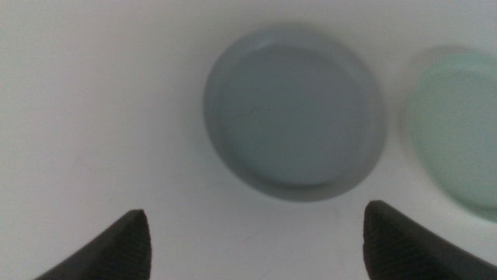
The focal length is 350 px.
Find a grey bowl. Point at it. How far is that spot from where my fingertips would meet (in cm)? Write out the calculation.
Where the fingertips would meet: pixel (263, 226), depth ~ 11.9 cm
Grey bowl: pixel (295, 113), depth ~ 35.0 cm
Forward = object depth - fingertip depth = 35.0 - 11.9 = 23.1 cm
Right of the fingertips ~ 3.9 cm
Down from the fingertips ~ -5.7 cm
Distance = sqrt(forward**2 + right**2 + down**2) = sqrt(23.1**2 + 3.9**2 + (-5.7)**2) = 24.1 cm
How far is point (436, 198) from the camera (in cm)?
34.3
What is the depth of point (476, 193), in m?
0.35
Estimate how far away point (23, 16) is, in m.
0.34
